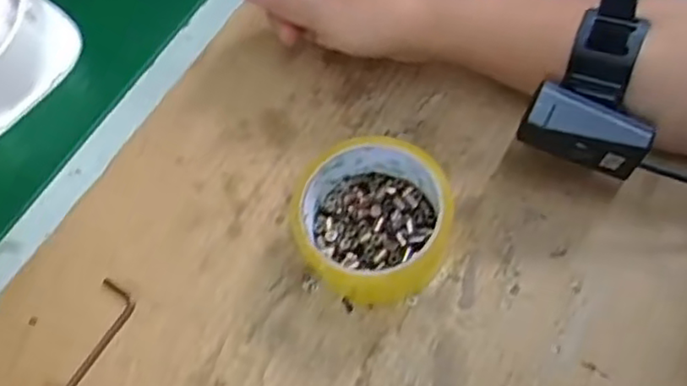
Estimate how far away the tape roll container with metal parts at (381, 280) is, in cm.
38.4
